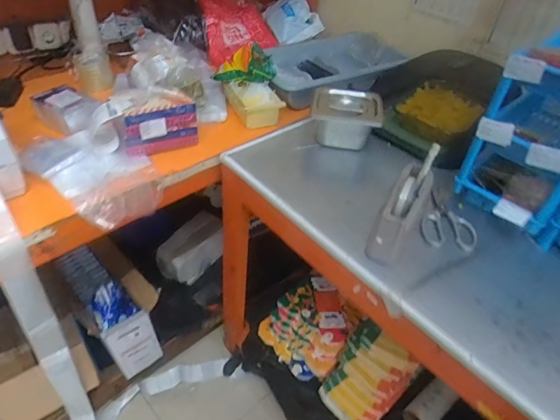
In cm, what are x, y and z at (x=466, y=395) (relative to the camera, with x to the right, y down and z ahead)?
(30.8, 30.6, 67.7)

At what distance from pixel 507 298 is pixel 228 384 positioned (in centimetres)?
100.9

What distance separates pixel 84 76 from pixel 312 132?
27.88 inches

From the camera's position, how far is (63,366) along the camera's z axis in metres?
1.022

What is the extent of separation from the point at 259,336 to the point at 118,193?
79.8 centimetres

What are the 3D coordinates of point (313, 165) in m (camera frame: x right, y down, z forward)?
(0.084, -0.113, 1.036)

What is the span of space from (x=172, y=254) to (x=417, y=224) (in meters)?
0.984

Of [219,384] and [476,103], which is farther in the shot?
[219,384]

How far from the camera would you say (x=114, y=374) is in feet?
4.202

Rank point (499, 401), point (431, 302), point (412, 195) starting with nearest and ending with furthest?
point (499, 401)
point (431, 302)
point (412, 195)

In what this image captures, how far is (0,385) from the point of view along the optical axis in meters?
1.093

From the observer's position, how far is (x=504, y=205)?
2.811 ft

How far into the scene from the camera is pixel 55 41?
1.370m

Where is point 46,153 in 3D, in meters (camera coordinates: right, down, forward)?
(-0.535, -0.129, 0.939)

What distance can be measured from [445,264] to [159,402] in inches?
42.34

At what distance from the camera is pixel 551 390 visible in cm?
61.7

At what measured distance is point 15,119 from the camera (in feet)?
4.000

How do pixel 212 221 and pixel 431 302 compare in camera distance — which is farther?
pixel 212 221

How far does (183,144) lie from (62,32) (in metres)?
0.753

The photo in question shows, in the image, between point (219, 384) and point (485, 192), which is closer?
point (485, 192)

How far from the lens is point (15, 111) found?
47.64 inches

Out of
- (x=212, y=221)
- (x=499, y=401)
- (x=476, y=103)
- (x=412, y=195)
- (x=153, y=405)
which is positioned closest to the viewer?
(x=499, y=401)

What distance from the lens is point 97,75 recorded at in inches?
48.11
